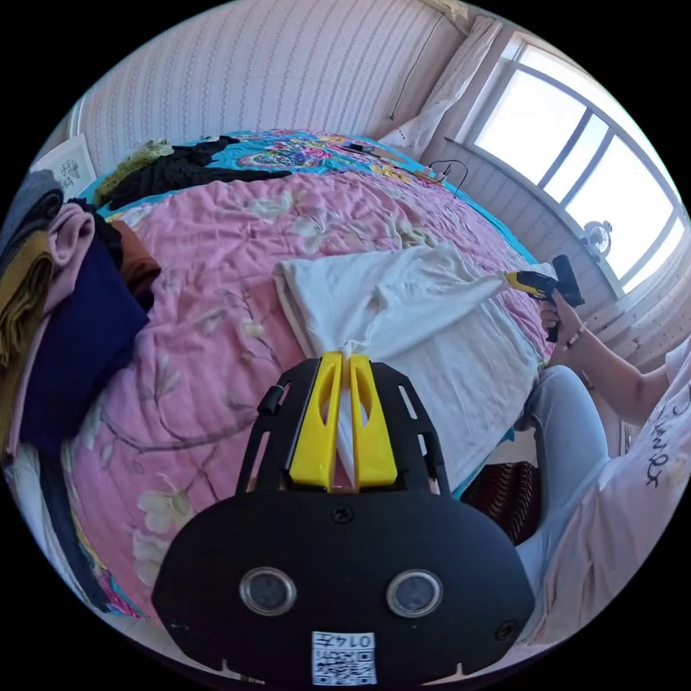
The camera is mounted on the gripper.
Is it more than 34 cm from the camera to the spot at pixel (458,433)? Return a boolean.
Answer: false
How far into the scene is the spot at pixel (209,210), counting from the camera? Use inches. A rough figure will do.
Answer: 13 in
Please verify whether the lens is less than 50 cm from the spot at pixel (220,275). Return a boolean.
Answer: true
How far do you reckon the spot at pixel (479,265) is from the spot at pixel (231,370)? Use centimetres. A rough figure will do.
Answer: 66 cm
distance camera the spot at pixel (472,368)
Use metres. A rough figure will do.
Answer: 0.31 m
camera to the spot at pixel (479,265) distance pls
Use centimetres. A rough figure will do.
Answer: 51 cm
